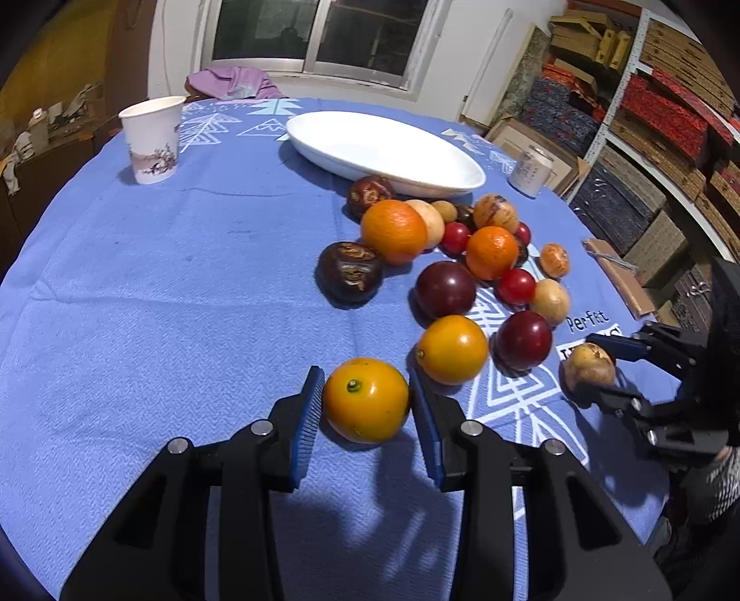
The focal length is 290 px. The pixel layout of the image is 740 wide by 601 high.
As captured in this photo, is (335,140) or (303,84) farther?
(303,84)

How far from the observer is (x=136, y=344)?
116mm

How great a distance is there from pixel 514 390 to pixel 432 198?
0.197 metres

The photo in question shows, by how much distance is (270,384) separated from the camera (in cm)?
12.8

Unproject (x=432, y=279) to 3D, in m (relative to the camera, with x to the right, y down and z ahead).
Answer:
(0.040, -0.016, 0.168)

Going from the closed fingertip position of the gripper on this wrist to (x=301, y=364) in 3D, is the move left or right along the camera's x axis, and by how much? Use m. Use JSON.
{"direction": "left", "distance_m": 0.032}

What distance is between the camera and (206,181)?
0.752 feet

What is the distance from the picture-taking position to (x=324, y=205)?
0.239 m

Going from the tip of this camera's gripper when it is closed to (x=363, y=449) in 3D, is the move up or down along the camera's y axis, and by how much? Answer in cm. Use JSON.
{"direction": "down", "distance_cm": 3.1}

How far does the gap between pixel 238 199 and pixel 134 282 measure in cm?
11.9

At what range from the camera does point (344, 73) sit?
111.2 cm

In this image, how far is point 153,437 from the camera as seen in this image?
0.300 feet

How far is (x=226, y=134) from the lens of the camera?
318 millimetres

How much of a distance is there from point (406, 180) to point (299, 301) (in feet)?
0.486

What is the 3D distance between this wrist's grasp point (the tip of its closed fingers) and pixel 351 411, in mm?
31

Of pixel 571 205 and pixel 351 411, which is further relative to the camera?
pixel 571 205

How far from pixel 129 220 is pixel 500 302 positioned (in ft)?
1.051

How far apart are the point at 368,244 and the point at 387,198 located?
6.3 cm

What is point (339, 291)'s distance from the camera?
0.540 ft

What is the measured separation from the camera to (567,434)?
14.0 cm

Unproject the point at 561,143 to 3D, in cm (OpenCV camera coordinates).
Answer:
(105.2, -86.7, 107.5)

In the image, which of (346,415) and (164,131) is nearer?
(346,415)

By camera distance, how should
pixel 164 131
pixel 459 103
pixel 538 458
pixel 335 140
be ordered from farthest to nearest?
pixel 459 103, pixel 335 140, pixel 164 131, pixel 538 458

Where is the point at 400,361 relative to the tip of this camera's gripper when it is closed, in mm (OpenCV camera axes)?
(20, -3, 26)

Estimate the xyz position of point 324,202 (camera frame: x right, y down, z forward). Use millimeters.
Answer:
(-36, -91, 242)

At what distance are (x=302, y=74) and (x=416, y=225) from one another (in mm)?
1403

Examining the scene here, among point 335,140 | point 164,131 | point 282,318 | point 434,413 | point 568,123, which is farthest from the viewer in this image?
point 568,123
